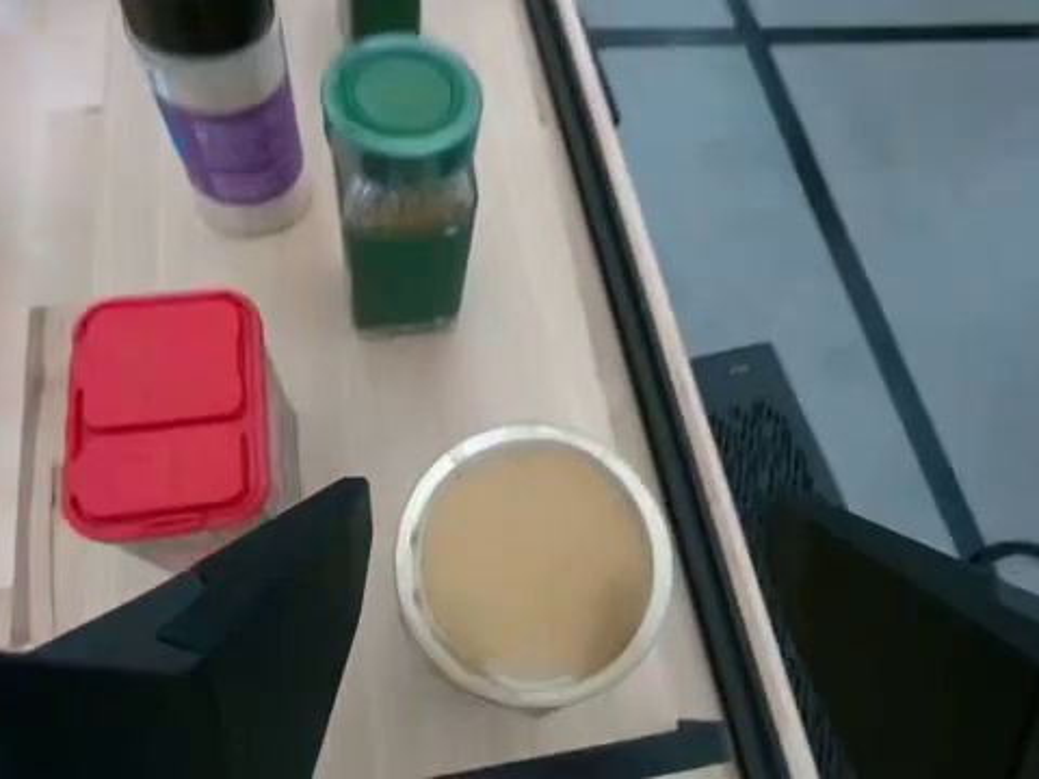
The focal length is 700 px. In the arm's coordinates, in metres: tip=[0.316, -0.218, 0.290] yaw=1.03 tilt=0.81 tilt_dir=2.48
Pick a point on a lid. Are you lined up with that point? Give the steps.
Lid: at (167, 433)
Where the gripper would land if it went straight down: (530, 567)
Gap right in the image: about -0.087 m
Gap up in the image: about 0.035 m
Image right, in the arm's axes = (cos(yaw), sin(yaw)) = (cos(1.03), sin(1.03)) = (0.515, 0.857)
Image up, in the arm's axes = (-sin(yaw), cos(yaw)) = (-0.857, 0.515)
Move = gap right * image right + gap up * image up = -0.087 * (0.515, 0.857) + 0.035 * (-0.857, 0.515) = (-0.075, -0.057) m
Goal = tip + move = (0.316, -0.218) + (-0.075, -0.057) = (0.241, -0.275) m
Distance to move = sqrt((-0.075)^2 + (-0.057)^2) = 0.094 m
Lined up (within 0.02 m)? 0.094 >= 0.02, so no
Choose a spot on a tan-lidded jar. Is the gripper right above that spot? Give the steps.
Tan-lidded jar: at (533, 539)
Where the gripper would land if it went straight down: (530, 567)
Gap right in the image: about 0.001 m
Gap up in the image: about 0.006 m
Image right, in the arm's axes = (cos(yaw), sin(yaw)) = (cos(1.03), sin(1.03)) = (0.515, 0.857)
Image up, in the arm's axes = (-sin(yaw), cos(yaw)) = (-0.857, 0.515)
Move = gap right * image right + gap up * image up = 0.001 * (0.515, 0.857) + 0.006 * (-0.857, 0.515) = (-0.005, 0.004) m
Goal = tip + move = (0.316, -0.218) + (-0.005, 0.004) = (0.311, -0.214) m
Distance to move = sqrt((-0.005)^2 + 0.004^2) = 0.006 m
Lined up (within 0.02 m)? 0.006 < 0.02, so yes
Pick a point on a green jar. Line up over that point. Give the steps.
Green jar: at (399, 89)
Where the gripper would land if it went straight down: (530, 567)
Gap right in the image: about -0.036 m
Gap up in the image: about 0.130 m
Image right, in the arm's axes = (cos(yaw), sin(yaw)) = (cos(1.03), sin(1.03)) = (0.515, 0.857)
Image up, in the arm's axes = (-sin(yaw), cos(yaw)) = (-0.857, 0.515)
Move = gap right * image right + gap up * image up = -0.036 * (0.515, 0.857) + 0.130 * (-0.857, 0.515) = (-0.130, 0.036) m
Goal = tip + move = (0.316, -0.218) + (-0.130, 0.036) = (0.186, -0.182) m
Distance to move = sqrt((-0.130)^2 + 0.036^2) = 0.135 m
Lined up before moving (within 0.02 m)? 0.135 >= 0.02, so no
